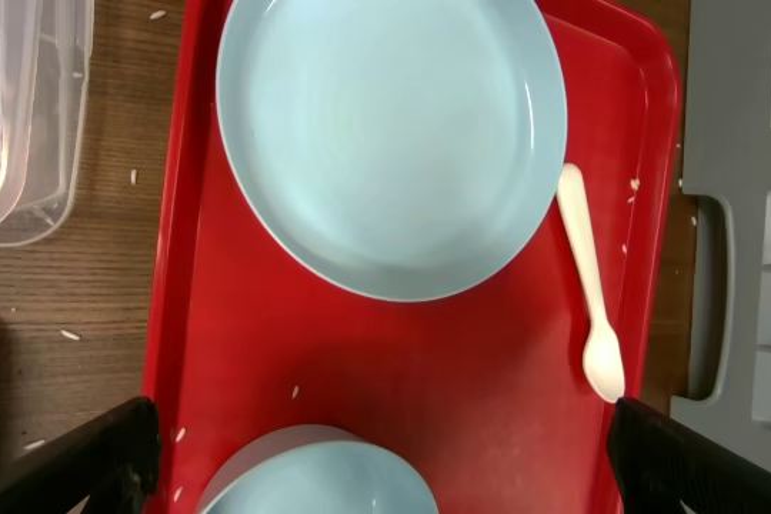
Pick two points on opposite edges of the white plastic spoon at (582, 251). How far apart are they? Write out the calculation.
Actual size ≈ 15.9 cm
Edge pixels: (567, 164), (609, 402)
Size in the image = √((609 - 567)² + (402 - 164)²) = 242 px
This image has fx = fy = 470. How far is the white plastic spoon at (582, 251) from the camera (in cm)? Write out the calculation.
Distance from the camera = focal length · actual size / size in the image = 470 · 15.9 / 242 = 30.9 cm
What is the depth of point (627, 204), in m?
0.311
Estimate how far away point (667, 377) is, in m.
0.346
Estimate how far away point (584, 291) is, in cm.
29.5
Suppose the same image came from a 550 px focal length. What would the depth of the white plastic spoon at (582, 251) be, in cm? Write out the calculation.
Distance from the camera = focal length · actual size / size in the image = 550 · 15.9 / 242 = 36.1 cm
